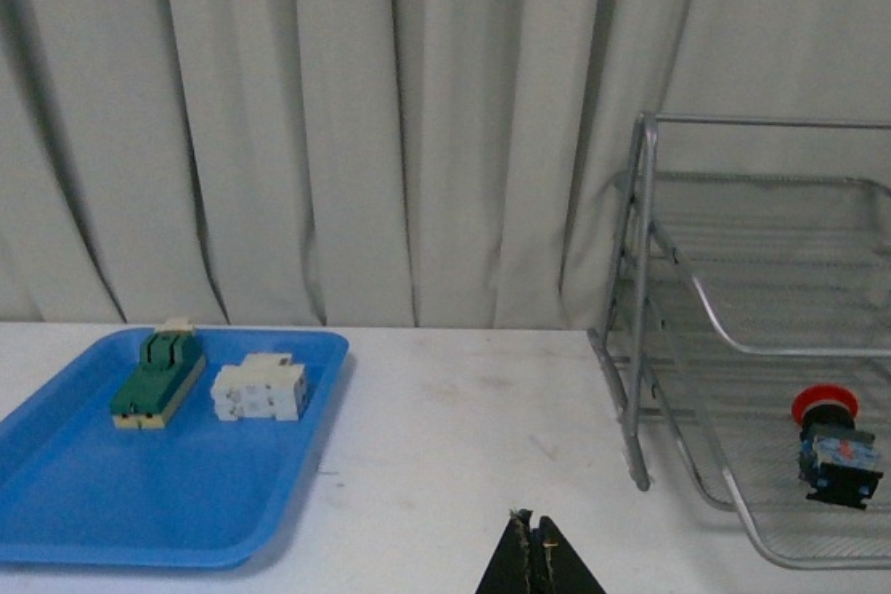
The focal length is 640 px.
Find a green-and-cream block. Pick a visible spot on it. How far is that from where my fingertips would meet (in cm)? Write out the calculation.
Where the fingertips would meet: at (519, 515), depth: about 10.2 cm
Green-and-cream block: at (161, 376), depth: about 59.7 cm
Ahead = object depth - fingertip depth = 59.7 - 10.2 = 49.5 cm
Right of the fingertips: about -29.1 cm
Down from the fingertips: about -2.5 cm
Distance = sqrt(ahead^2 + right^2 + down^2) = sqrt(49.5^2 + (-29.1)^2 + (-2.5)^2) = 57.5 cm
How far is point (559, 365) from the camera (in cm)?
69.3
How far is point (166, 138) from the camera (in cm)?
63.0
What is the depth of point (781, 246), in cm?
67.9
